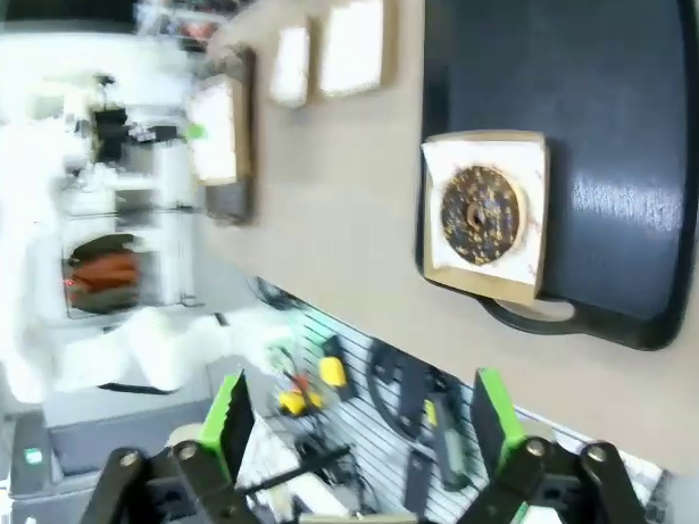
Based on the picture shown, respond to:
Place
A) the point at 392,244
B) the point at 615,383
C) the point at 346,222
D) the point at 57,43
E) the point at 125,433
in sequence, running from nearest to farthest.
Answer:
the point at 615,383
the point at 392,244
the point at 346,222
the point at 57,43
the point at 125,433

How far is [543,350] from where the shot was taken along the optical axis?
36.5 cm

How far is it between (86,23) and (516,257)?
4.520 meters

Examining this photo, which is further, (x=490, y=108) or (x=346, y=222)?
(x=346, y=222)

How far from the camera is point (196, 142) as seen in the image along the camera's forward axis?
0.594 metres

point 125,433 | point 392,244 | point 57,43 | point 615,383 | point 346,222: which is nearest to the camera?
point 615,383

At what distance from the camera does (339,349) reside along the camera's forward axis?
35.26 inches

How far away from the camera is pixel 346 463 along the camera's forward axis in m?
0.891

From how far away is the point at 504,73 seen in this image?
0.358m

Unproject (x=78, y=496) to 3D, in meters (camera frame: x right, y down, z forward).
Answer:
(-2.281, 1.954, 2.530)

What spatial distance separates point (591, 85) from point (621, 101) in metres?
0.031

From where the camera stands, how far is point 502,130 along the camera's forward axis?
37.0 cm

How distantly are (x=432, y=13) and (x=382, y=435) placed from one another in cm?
76.3

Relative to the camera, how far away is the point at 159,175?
151.40 inches

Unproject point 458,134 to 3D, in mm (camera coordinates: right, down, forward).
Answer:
(113, -132, 405)

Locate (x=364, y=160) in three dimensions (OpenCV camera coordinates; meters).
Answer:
(0.020, -0.138, 0.552)

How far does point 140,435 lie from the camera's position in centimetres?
396.0

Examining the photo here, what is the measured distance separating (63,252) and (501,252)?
161.98 inches

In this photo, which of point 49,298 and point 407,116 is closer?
point 407,116

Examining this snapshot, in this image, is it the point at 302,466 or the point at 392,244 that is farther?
the point at 302,466

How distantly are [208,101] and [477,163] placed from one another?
0.412 metres

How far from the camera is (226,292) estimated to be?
342.4cm

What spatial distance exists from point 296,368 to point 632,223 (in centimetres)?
88.8
